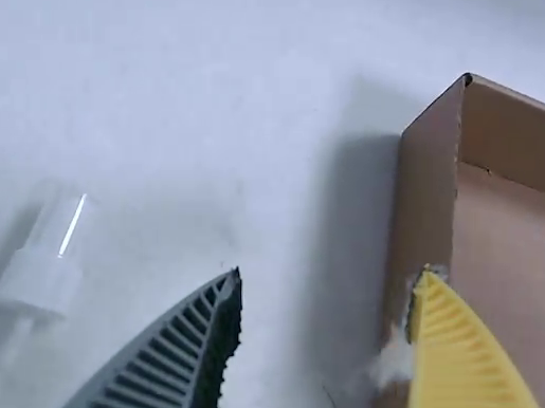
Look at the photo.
- Does the cardboard box near (427, 202) sit beyond the 10 centimetres mark from the camera? Reply YES or NO.
- YES
- What is the direct line distance between the cardboard box near (427, 202) and point (423, 111)? Round it. Tell me briefly.
- Estimated: 7 centimetres.
- how far away is point (423, 111) from the camera in this shot
Round it. Tell me briefly.
- 26 centimetres or so.
- Is point (32, 308) or point (478, 12) the nearer one? Tell me briefly.
- Should be point (32, 308).
- What distance is point (477, 292) from the camera at? Round it. Tell me briefly.
- That's 23 centimetres.
- What is the distance between point (38, 34) and point (478, 12), measured point to point? Round it. Tell me briefly.
- That's roughly 26 centimetres.
- Can you measure point (477, 292) to point (32, 308)? Round it. Tell me briefly.
- About 19 centimetres.
